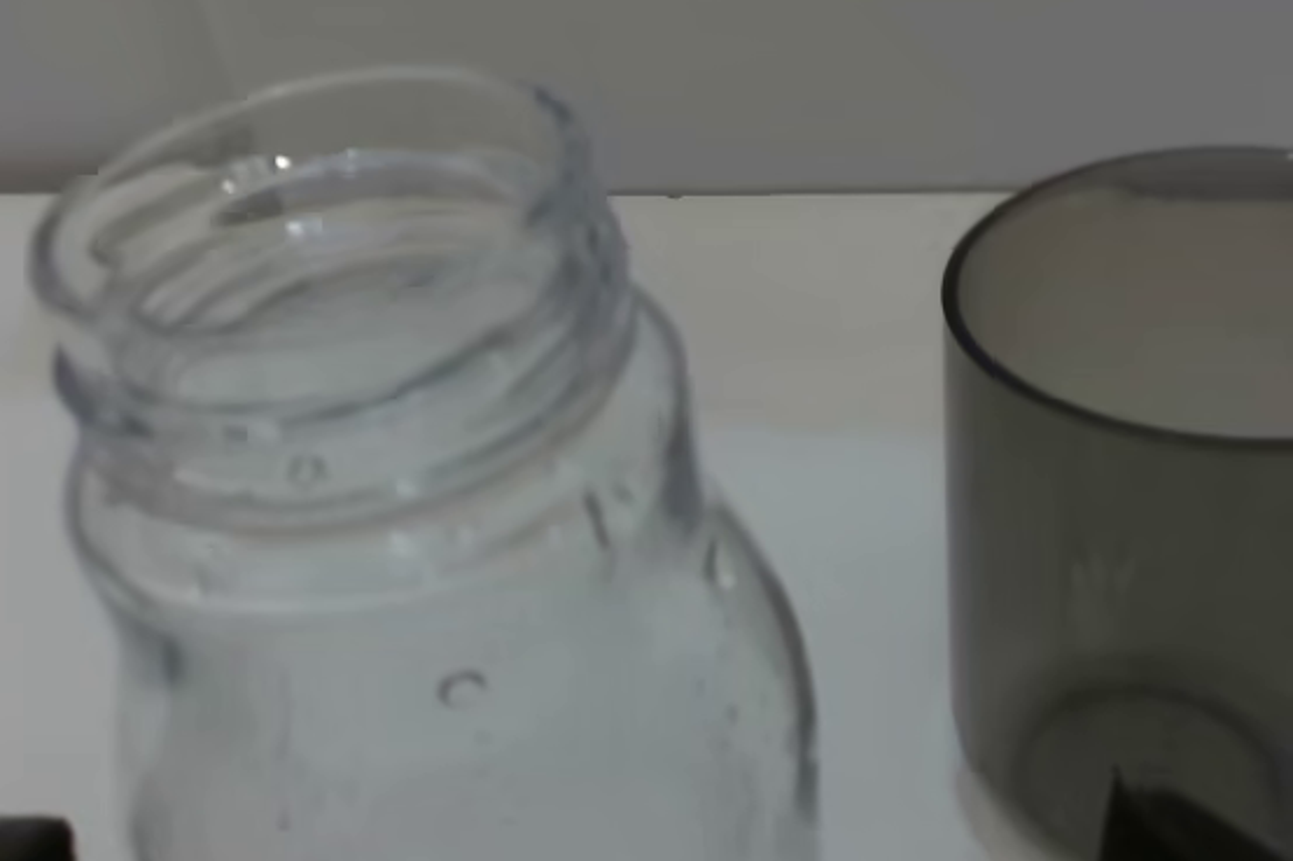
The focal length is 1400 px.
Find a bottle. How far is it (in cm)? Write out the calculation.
Pixel: (430, 652)
Endpoints: (121, 661), (748, 534)
Span in the image = √((748 − 121)² + (661 − 534)²) = 640 px
True span ≈ 14.1 cm
Distance from the camera = focal length × true span / span in the image = 1400 × 14.1 / 640 = 30.8 cm
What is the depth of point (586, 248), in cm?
42.1
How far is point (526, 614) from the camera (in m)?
0.299
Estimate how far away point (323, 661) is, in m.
0.299
